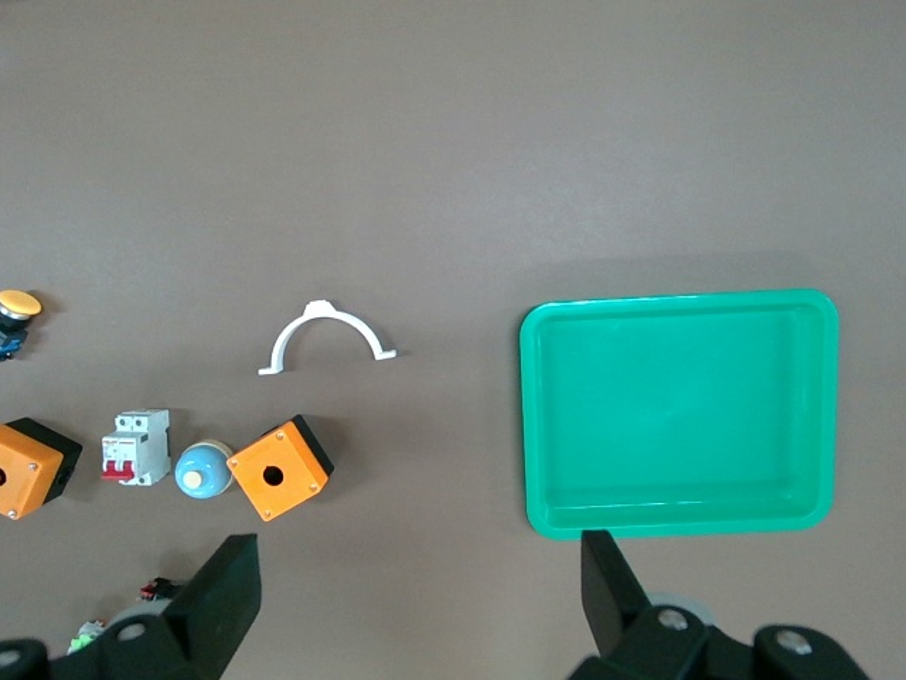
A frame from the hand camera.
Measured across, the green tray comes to 329 millimetres.
